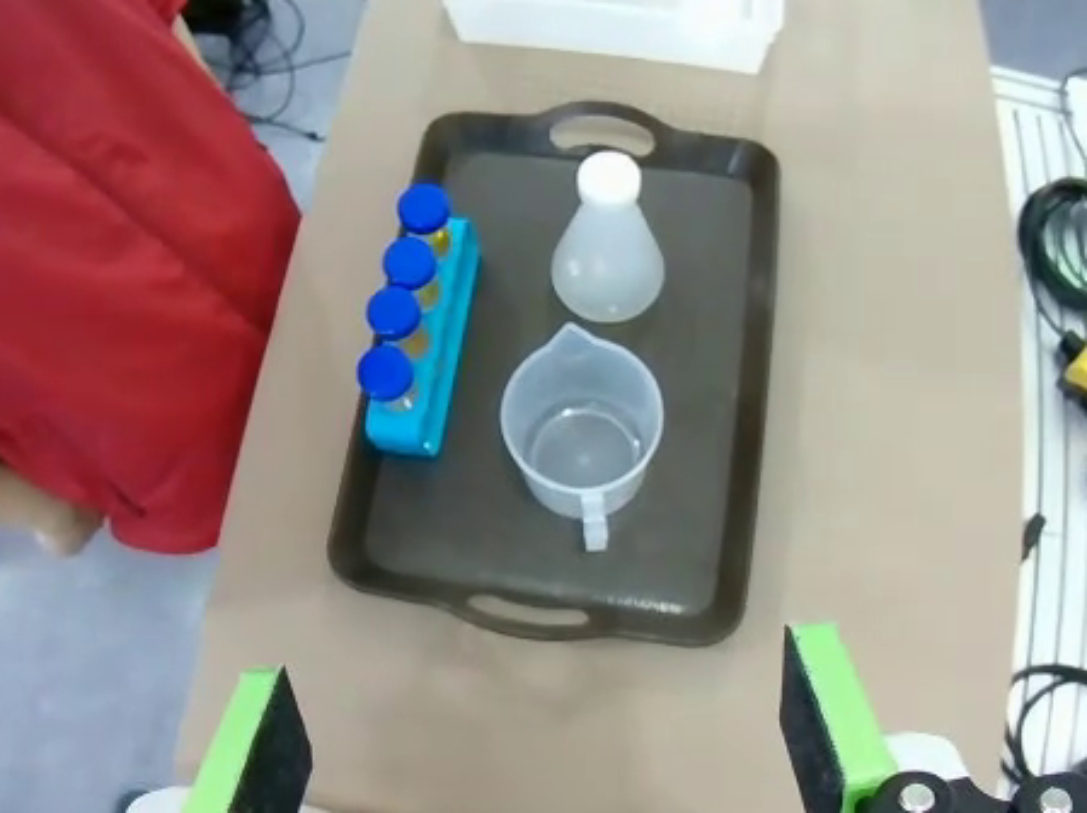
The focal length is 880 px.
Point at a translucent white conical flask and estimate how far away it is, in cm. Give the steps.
Position in the image: (606, 267)
Edges: (562, 237), (652, 237)
Size in the image = 652 - 562 = 90 px
Physical size: about 6.1 cm
Distance = focal length * physical size / size in the image = 880 * 6.1 / 90 = 59.6 cm
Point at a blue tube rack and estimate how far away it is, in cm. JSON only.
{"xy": [407, 434], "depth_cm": 58.9}
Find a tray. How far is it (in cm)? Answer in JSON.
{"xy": [449, 533], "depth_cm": 62.1}
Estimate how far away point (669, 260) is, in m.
0.655
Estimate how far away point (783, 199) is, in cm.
66.0
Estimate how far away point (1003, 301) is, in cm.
60.9
